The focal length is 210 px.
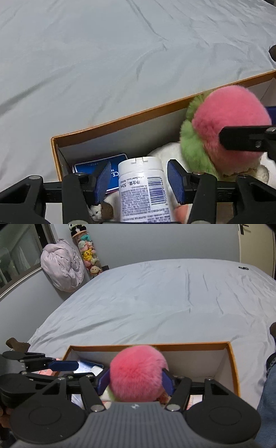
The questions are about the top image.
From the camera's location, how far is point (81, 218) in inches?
2.50

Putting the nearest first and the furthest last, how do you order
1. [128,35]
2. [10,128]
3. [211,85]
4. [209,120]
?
1. [209,120]
2. [10,128]
3. [211,85]
4. [128,35]

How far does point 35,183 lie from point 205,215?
2.88 inches

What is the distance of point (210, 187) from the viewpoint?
8.4 centimetres

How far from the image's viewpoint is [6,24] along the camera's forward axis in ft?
1.839

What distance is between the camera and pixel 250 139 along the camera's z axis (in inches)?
5.03

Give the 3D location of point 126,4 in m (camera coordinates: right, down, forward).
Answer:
(-0.039, -0.351, 0.624)

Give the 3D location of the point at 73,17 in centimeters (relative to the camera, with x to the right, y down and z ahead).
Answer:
(-19.3, -28.4, 56.2)

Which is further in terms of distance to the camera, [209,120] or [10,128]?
[10,128]

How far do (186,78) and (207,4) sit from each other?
0.494 metres

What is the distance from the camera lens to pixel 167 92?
0.357m

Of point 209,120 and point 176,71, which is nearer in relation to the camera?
point 209,120

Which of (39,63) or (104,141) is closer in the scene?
(104,141)

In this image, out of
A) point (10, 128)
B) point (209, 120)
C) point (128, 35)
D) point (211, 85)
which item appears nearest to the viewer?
point (209, 120)

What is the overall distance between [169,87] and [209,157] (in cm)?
20.3

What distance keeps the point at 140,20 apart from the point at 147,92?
29.1 cm

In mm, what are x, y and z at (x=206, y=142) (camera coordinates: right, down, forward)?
(62, 28, 182)

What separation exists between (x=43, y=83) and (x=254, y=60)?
0.479 m

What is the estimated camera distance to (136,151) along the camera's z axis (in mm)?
227

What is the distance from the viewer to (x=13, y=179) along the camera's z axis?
239mm

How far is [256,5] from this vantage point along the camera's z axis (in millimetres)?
797

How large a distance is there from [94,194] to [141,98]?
0.262 meters

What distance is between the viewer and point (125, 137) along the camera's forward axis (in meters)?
0.204
